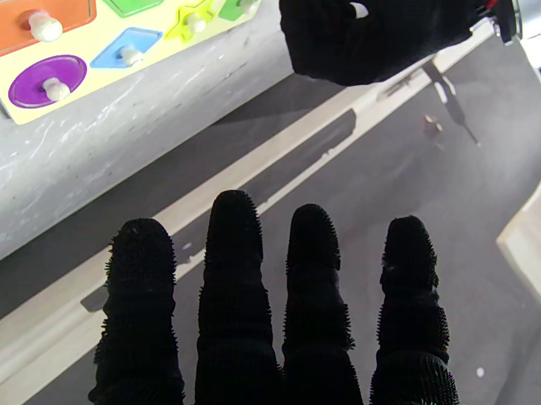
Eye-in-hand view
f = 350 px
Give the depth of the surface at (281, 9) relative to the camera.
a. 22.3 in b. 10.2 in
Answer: b
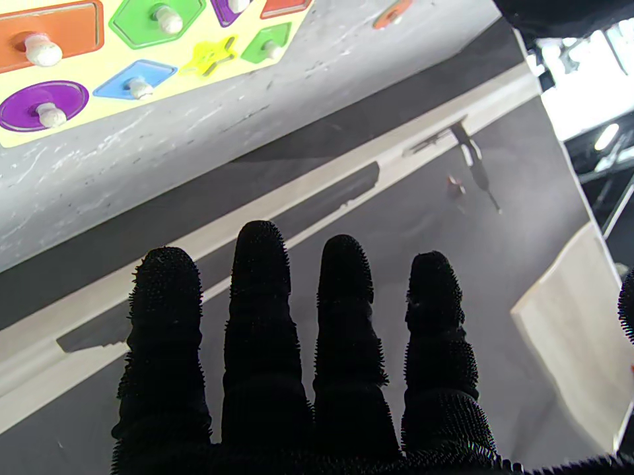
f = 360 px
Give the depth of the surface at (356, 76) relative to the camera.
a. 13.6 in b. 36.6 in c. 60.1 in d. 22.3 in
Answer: d
